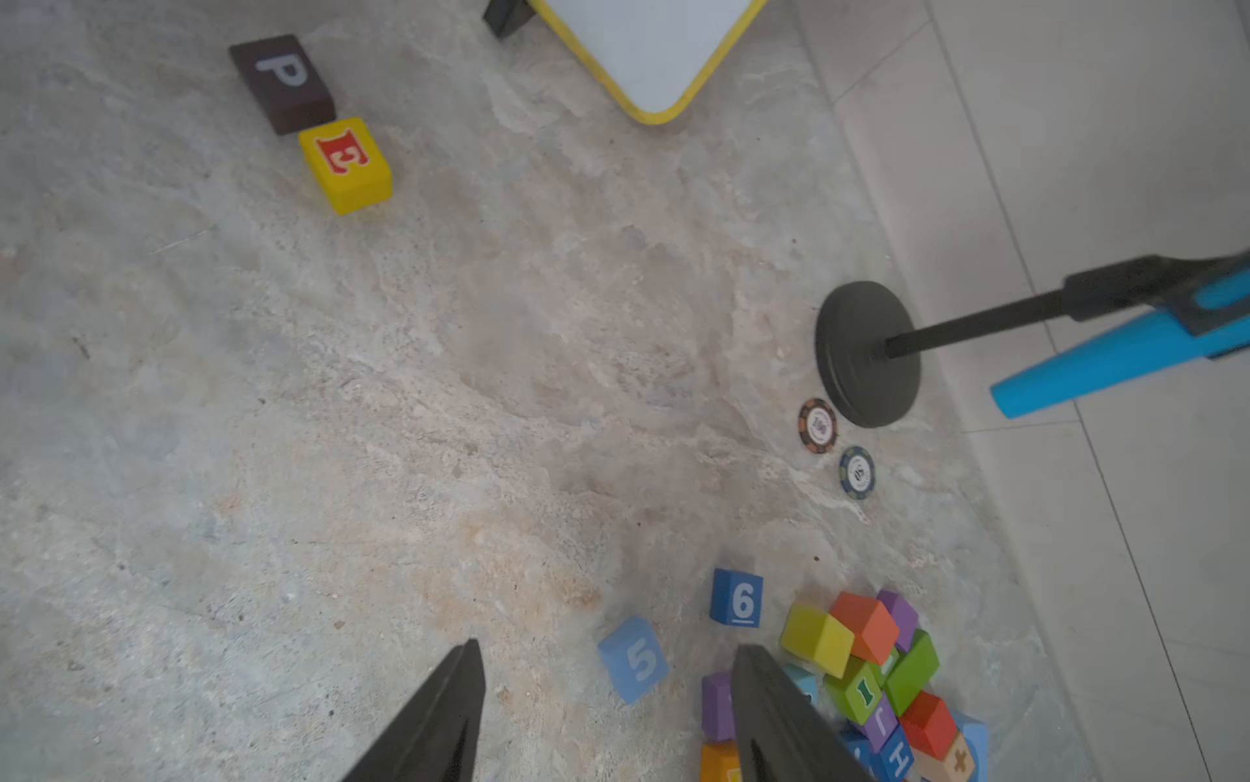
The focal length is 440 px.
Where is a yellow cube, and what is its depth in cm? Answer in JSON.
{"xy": [345, 158], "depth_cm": 21.1}
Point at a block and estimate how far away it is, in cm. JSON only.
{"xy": [284, 83], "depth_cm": 20.9}
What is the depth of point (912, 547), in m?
0.385
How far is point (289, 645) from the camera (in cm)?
19.6
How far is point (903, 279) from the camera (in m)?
0.436
